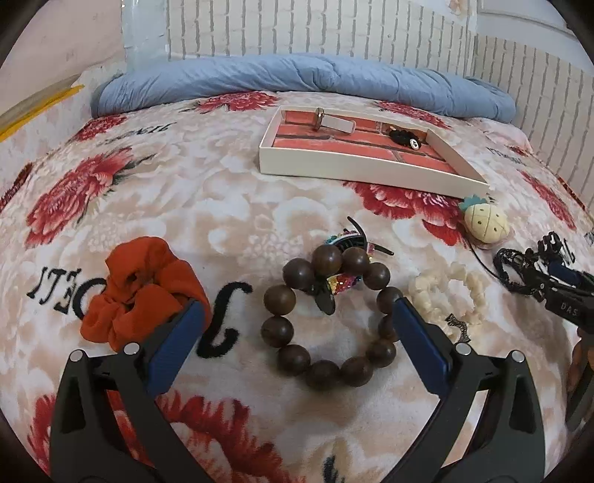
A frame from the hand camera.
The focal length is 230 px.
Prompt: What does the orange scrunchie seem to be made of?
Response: It seems to be made of soft, gathered fabric.

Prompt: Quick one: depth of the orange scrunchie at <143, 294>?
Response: 11.1 cm

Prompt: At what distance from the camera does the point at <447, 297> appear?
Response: 15.8 cm

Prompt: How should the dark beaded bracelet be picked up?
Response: Gently pinch a bead and lift.

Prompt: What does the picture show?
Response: A gripper is over a floral cloth with a scrunchie, beaded bracelets, a shallow tray and other small items on it.

